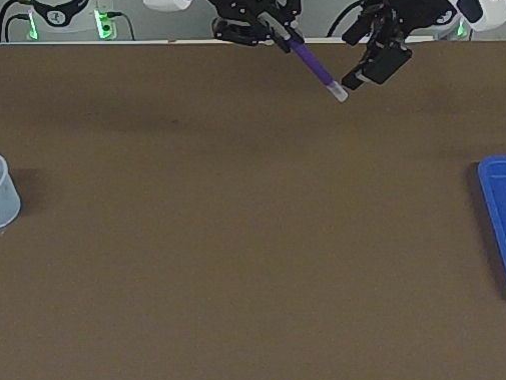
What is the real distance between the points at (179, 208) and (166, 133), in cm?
15.8
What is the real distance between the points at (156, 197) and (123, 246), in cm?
10.3
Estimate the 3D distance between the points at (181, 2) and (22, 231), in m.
0.53
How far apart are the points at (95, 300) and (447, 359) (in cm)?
52.3
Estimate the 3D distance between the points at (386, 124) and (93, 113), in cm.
53.9
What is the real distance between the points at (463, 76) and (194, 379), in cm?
75.7
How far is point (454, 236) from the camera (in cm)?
99.6
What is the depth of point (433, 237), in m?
0.99
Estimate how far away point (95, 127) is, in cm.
111.2
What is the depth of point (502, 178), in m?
1.05
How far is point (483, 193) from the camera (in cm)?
101.9
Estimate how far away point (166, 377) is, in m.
0.86
